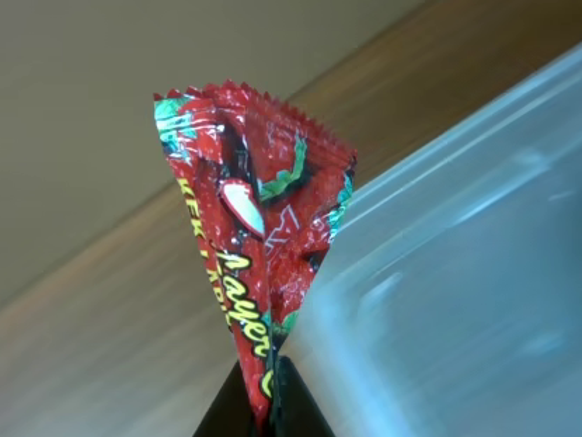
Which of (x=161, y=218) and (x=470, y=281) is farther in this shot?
(x=161, y=218)

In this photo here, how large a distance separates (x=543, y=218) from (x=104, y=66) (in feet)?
0.88

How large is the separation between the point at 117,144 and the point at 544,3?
31.7 centimetres

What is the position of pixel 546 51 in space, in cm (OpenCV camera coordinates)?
(17.5, -11.5, 32.0)

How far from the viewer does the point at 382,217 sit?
0.741 ft

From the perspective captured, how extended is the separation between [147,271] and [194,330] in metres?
0.06

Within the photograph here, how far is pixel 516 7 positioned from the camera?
0.34 meters

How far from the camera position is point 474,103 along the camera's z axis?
318 mm

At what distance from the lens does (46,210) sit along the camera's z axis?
0.30m

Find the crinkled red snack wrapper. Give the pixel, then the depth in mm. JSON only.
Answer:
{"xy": [255, 211], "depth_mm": 67}

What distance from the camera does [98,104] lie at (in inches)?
10.08

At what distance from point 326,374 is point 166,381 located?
0.11 meters

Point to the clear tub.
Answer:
(520, 239)

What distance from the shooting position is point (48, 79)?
0.23 meters

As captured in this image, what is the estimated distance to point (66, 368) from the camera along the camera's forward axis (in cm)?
31.6

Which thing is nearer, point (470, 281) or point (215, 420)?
point (215, 420)

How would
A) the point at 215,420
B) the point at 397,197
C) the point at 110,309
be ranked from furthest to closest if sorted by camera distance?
the point at 110,309, the point at 397,197, the point at 215,420

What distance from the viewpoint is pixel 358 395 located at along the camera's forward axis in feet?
0.87

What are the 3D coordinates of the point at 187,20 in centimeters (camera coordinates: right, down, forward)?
(-5.8, -11.0, 24.6)
